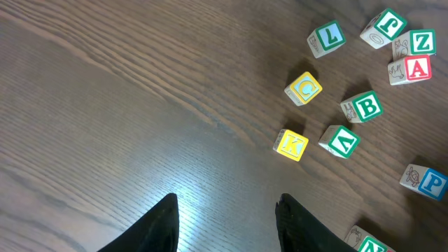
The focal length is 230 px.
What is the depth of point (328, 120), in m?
0.303
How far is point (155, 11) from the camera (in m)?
0.310
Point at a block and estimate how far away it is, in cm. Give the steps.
Pixel: (302, 90)
Endpoints: (291, 99), (315, 79)
Size in the image = √((315 - 291)² + (99 - 79)²) = 31 px
Physical size ≈ 3.7 cm
Depth = focal length · physical size / size in the image = 230 · 3.7 / 31 = 27.5 cm
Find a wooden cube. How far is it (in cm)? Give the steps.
Pixel: (383, 29)
Endpoints: (372, 20), (395, 38)
Size in the image = √((395 - 372)² + (38 - 20)²) = 29 px
Physical size ≈ 3.5 cm
Depth = focal length · physical size / size in the image = 230 · 3.5 / 29 = 27.8 cm
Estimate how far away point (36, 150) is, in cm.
31.5
